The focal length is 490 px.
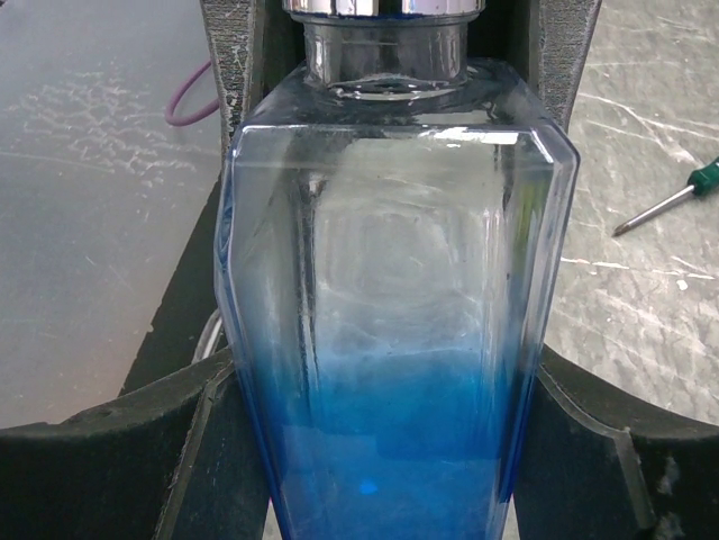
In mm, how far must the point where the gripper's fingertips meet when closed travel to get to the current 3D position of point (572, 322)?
220

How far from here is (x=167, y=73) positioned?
1.718 feet

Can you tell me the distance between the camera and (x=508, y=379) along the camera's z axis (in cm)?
9.4

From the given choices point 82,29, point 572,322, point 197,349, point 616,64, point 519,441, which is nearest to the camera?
point 519,441

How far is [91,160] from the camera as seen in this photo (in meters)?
0.480

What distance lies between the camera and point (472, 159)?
0.255 feet

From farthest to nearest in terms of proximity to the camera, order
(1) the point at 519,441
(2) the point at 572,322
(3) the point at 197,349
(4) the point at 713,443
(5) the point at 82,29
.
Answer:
1. (5) the point at 82,29
2. (3) the point at 197,349
3. (2) the point at 572,322
4. (1) the point at 519,441
5. (4) the point at 713,443

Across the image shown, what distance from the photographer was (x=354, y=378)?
0.094 metres

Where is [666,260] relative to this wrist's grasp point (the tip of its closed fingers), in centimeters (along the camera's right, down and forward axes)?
(21.1, -2.5, 18.1)

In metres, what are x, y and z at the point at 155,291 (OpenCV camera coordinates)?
(-0.156, 0.017, 0.394)

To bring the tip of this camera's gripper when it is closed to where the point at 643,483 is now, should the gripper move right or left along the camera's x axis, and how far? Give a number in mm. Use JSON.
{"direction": "right", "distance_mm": 19}

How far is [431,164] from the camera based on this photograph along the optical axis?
7.9 centimetres

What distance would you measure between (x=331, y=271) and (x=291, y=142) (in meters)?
0.023

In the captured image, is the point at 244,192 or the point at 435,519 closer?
the point at 244,192

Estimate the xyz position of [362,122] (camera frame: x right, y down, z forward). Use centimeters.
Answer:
(0.1, -2.5, 8.2)

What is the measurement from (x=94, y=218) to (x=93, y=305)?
0.087 m

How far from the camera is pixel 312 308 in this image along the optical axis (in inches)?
3.55

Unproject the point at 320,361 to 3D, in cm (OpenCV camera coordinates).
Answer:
(-0.7, 1.7, 9.4)

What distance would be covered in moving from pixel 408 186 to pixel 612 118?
1.311ft

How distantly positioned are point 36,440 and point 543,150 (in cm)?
7.6

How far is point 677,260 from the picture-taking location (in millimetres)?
328

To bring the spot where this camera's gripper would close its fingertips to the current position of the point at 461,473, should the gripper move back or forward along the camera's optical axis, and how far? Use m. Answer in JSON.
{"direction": "back", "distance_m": 0.048}

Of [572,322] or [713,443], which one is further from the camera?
[572,322]

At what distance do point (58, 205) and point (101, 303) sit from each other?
0.121 meters

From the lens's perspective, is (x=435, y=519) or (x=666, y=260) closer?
(x=435, y=519)

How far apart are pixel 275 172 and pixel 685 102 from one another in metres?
0.448

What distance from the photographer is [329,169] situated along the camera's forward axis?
3.20 inches
